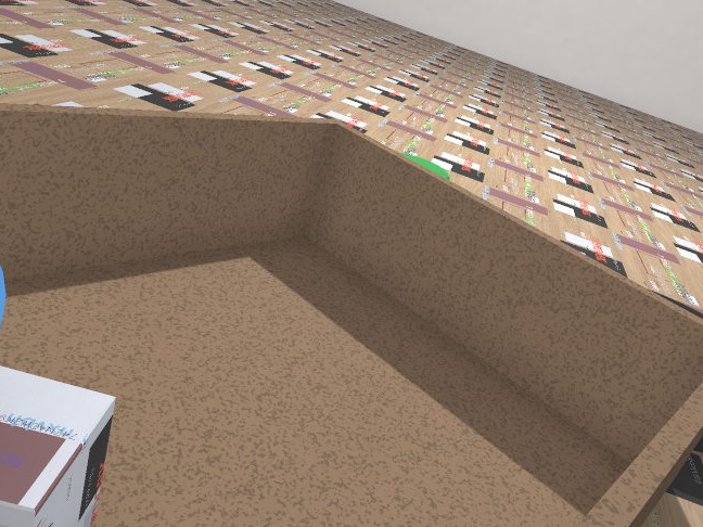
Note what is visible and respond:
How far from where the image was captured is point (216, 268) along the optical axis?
0.543 metres

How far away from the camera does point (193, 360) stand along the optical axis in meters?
0.427

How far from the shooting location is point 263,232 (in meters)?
0.606

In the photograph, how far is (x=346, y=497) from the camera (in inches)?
14.07

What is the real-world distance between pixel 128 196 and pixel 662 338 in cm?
39.1

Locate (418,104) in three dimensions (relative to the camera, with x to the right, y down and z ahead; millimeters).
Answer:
(154, -366, 1493)

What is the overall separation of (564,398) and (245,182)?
0.314 meters

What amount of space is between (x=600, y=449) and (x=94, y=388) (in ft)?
1.130

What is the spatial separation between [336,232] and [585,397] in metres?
0.272

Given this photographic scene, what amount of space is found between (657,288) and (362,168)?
0.477 m

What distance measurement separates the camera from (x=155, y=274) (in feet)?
1.664

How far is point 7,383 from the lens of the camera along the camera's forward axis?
10.21 inches

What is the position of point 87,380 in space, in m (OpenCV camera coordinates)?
(-0.151, 0.067, 0.385)

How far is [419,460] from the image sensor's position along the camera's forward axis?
400mm

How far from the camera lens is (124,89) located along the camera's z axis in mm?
920

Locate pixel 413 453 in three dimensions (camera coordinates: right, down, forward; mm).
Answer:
(39, 119, 404)

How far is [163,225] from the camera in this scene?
1.705 ft

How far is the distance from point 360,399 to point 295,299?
124 millimetres
